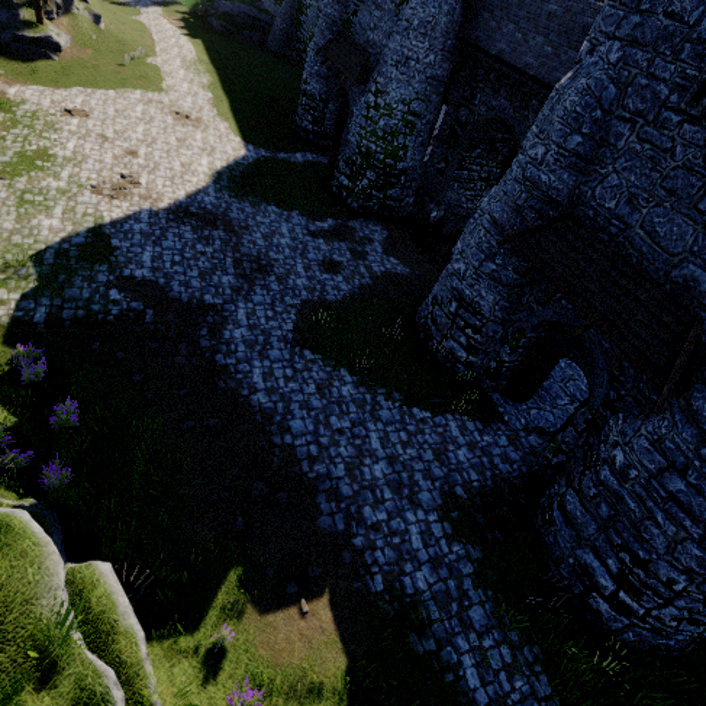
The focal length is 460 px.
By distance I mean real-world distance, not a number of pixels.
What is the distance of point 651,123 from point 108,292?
15.3 meters

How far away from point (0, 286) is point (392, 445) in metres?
12.0

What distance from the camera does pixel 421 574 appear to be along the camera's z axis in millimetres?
10989

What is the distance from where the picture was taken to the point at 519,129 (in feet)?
57.9

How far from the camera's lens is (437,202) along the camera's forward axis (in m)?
23.0

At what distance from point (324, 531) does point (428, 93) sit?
18.9m

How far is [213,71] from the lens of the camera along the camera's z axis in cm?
3284

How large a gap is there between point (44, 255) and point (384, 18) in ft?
58.0

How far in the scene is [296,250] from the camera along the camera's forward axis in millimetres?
19311

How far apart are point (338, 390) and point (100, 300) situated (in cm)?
762

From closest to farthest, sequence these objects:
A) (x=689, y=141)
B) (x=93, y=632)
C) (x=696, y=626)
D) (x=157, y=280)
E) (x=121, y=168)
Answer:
(x=93, y=632) < (x=689, y=141) < (x=696, y=626) < (x=157, y=280) < (x=121, y=168)

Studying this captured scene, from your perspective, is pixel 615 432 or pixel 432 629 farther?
pixel 615 432

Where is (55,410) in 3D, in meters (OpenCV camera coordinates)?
(-7.05, 1.33, 11.37)

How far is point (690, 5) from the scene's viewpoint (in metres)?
9.03

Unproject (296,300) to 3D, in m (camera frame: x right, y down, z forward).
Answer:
(-2.06, -1.96, 16.96)

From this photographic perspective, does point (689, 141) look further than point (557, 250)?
No

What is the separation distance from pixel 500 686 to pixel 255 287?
1322 cm

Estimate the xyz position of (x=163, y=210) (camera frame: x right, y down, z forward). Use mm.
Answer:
(-7504, -5676, 18228)

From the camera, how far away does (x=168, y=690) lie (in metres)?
8.23

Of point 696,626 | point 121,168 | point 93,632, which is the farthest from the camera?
point 121,168

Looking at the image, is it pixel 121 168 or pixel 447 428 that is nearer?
pixel 447 428

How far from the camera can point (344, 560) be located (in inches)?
426

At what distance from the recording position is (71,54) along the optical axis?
87.1 feet
